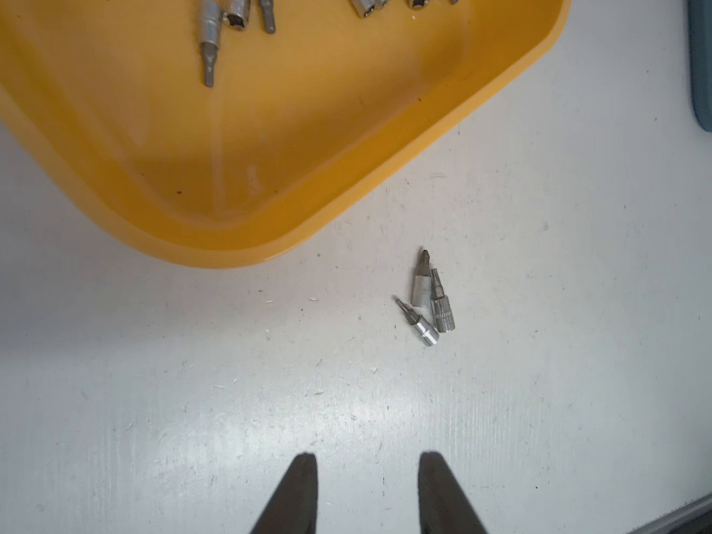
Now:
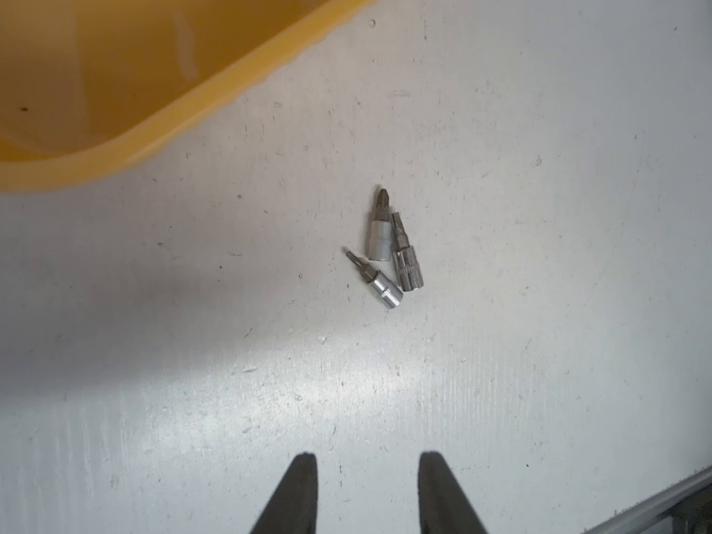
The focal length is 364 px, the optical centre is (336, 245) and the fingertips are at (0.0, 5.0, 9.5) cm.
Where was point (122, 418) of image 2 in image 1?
[224, 428]
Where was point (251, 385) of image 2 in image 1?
[318, 405]
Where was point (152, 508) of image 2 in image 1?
[239, 505]
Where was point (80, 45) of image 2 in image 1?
[224, 147]
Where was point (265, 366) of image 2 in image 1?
[330, 390]
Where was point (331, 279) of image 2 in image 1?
[382, 321]
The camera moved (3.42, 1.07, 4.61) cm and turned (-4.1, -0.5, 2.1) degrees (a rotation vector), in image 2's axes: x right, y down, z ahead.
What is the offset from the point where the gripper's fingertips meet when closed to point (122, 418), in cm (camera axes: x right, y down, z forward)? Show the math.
Match in image 1: (224, 428)
Lens distortion: small
Corrected for the turn = (224, 428) rotated by (4.1, 0.5, -2.1) degrees = (237, 400)
Parallax in x = 237 - 122 = 115 px
Pixels from centre = 237 - 336 = -99 px
Depth = (focal length · move right - pixels from centre · move ahead) / parallax = (364 · 3.42 - (-99) · 4.61) / 115 = (1244.88 - (-456.39)) / 115 = 1701.27 / 115 = 14.8 cm
Right of the camera ≈ -8.7 cm
Down from the camera ≈ 6.6 cm
Offset = (right, down, depth) - fingertips = (-8.7, 6.6, 14.8) - (0.0, 5.0, 9.5) = (-8.7, 1.6, 5.3) cm
Between the fingers? no
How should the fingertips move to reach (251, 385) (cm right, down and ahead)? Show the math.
Match in image 1: (318, 405)
Lens distortion: small
Corrected for the turn = (318, 405) rotated by (4.1, 0.5, -2.1) degrees = (327, 375)
Parallax in x = 327 - 251 = 76 px
Pixels from centre = 327 - 336 = -9 px
Depth = (focal length · move right - pixels from centre · move ahead) / parallax = (364 · 3.42 - (-9) · 4.61) / 76 = (1244.88 - (-41.49)) / 76 = 1286.37 / 76 = 16.9 cm
Right of the camera ≈ -3.9 cm
Down from the camera ≈ 6.0 cm
Offset = (right, down, depth) - fingertips = (-3.9, 6.0, 16.9) - (0.0, 5.0, 9.5) = (-3.9, 1.0, 7.4) cm
Between the fingers? no
